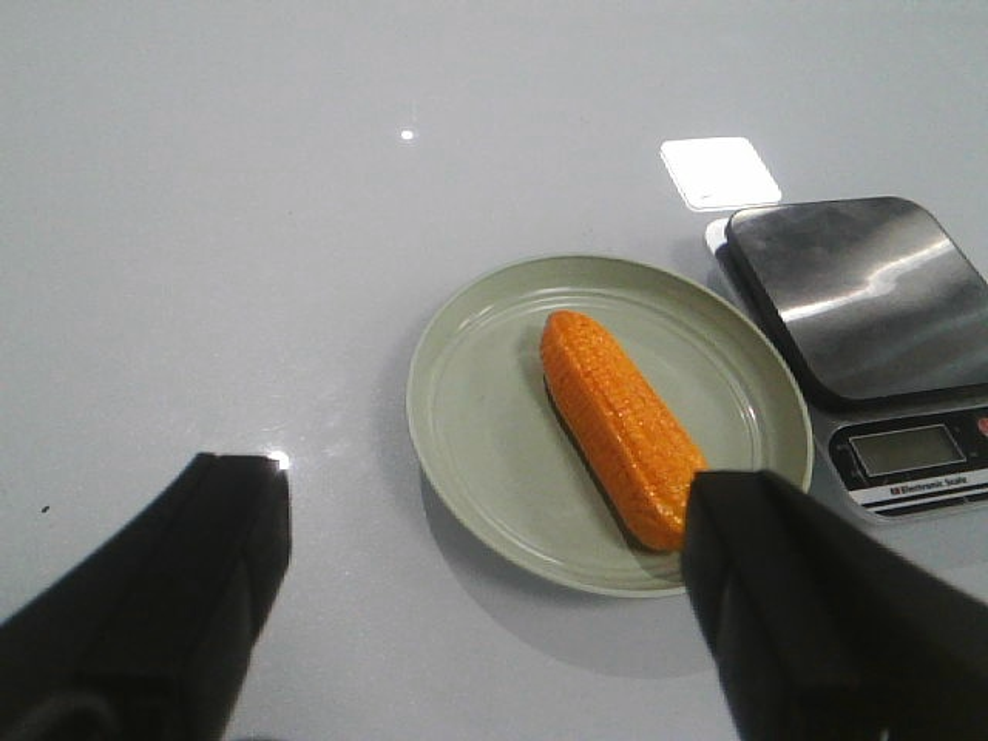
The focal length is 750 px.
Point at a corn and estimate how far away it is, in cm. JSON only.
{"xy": [636, 446], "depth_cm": 33.6}
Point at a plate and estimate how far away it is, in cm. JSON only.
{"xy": [502, 463], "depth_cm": 36.9}
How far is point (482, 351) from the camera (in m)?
0.408
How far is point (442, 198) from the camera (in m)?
0.503
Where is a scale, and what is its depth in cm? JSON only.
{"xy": [859, 286], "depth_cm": 42.6}
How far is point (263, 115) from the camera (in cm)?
54.5
